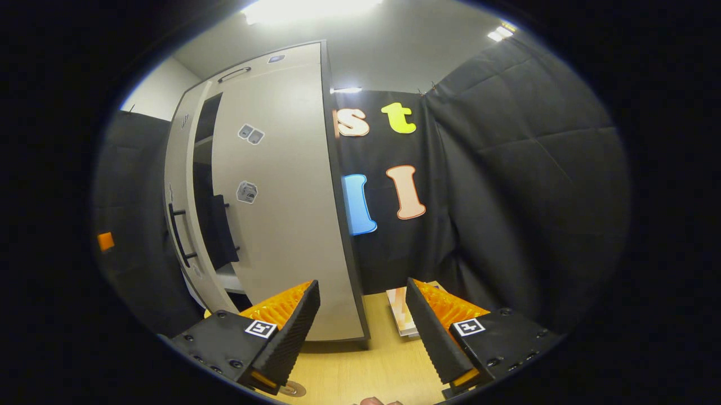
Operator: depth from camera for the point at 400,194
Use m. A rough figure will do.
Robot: 0.99 metres
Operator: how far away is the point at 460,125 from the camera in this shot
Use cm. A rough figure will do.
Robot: 74 centimetres
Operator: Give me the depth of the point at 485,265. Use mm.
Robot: 789 millimetres
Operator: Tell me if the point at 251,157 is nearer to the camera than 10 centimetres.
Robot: no
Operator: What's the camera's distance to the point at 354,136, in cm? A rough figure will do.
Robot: 91 centimetres
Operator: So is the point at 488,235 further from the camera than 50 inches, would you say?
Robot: no
